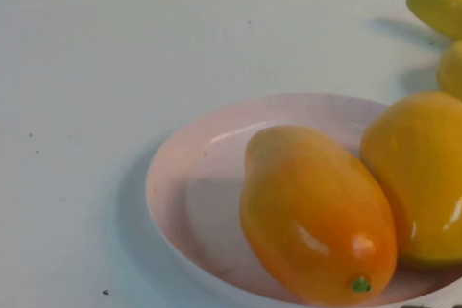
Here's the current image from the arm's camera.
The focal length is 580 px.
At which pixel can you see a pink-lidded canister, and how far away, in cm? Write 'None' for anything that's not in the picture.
None
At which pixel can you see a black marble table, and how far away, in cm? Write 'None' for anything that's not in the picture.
None
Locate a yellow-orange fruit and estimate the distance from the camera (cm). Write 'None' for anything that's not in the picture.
<437, 177>, 26.0cm
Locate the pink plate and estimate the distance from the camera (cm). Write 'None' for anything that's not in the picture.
<171, 171>, 33.7cm
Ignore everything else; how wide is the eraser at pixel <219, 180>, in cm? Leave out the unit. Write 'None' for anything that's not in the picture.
None
